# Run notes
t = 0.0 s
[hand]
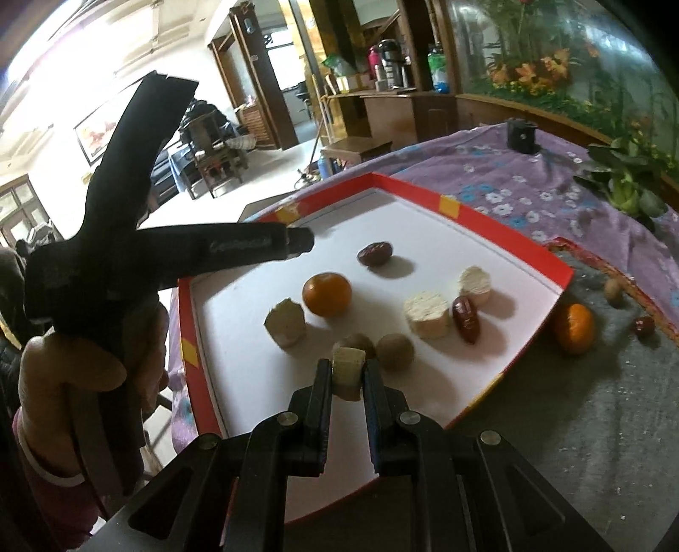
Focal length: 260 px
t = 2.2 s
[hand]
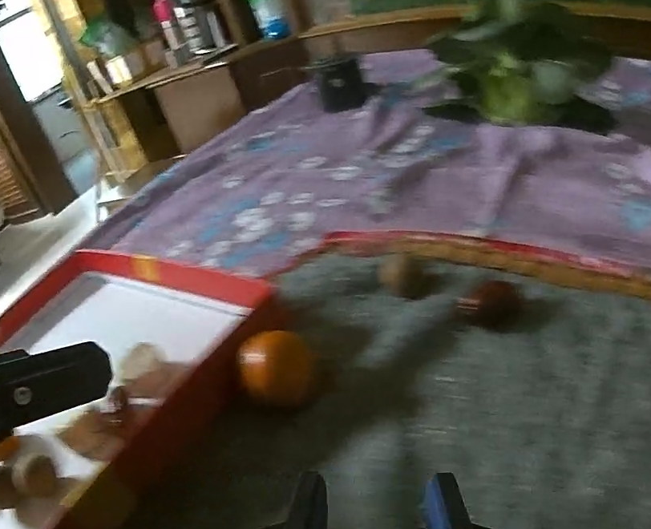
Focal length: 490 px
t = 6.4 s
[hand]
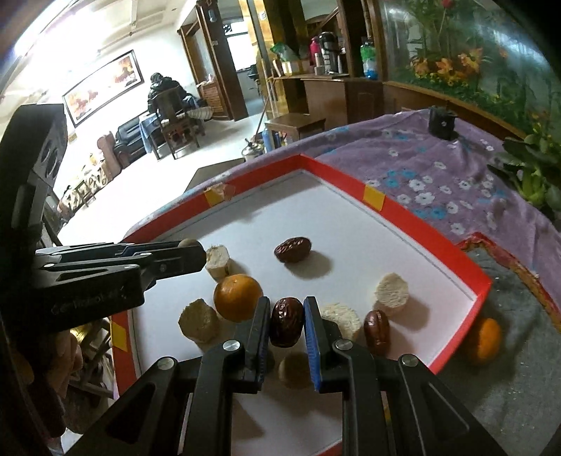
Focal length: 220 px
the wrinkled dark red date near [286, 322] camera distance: 10cm
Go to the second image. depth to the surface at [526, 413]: 17cm
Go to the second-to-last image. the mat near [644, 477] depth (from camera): 14cm
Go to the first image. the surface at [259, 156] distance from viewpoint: 330cm
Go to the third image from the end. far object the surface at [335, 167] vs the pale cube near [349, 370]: The surface at [335, 167]
